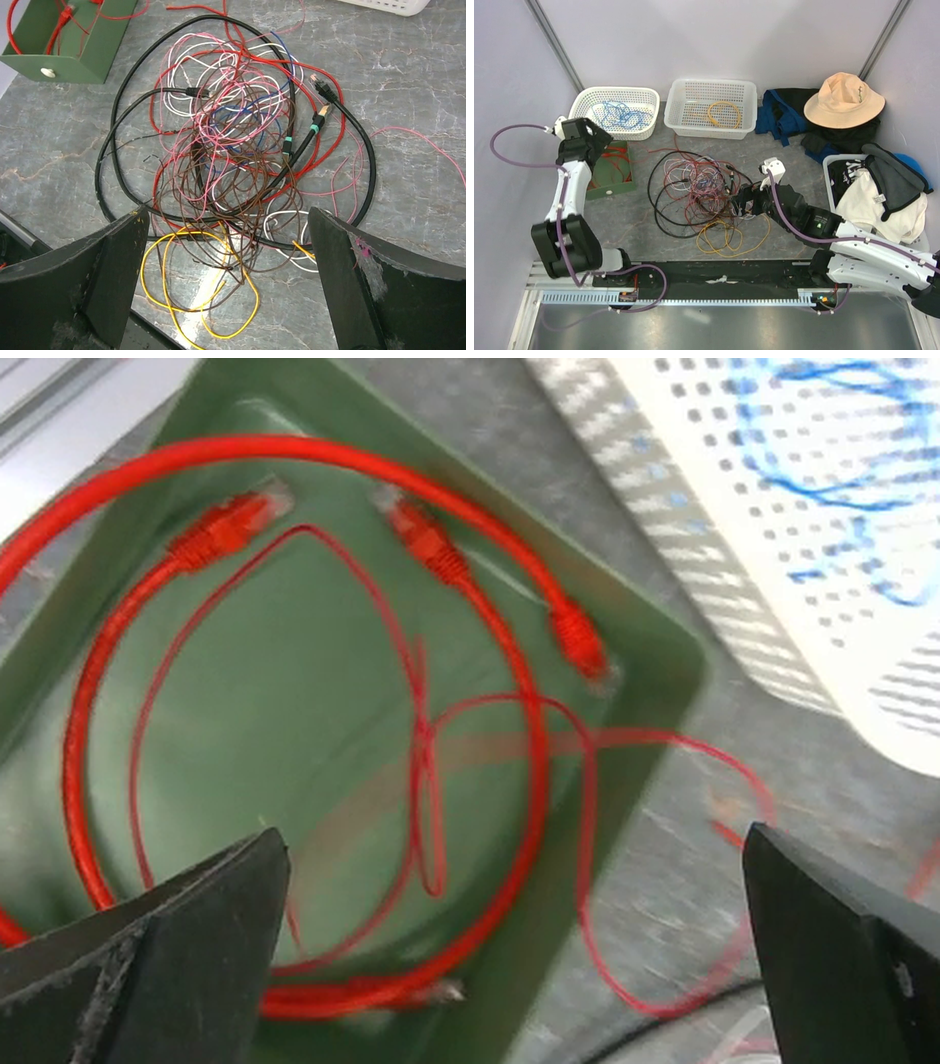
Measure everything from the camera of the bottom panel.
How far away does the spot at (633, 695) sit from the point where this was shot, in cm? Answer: About 31 cm from the camera.
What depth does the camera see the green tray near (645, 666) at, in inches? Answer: Its depth is about 12 in.
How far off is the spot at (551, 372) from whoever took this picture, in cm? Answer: Looks like 29 cm.
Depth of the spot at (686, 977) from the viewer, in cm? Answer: The camera is 34 cm from the spot at (686, 977).
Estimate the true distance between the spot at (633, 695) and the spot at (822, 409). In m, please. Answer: About 0.16 m.
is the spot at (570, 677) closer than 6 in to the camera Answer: No
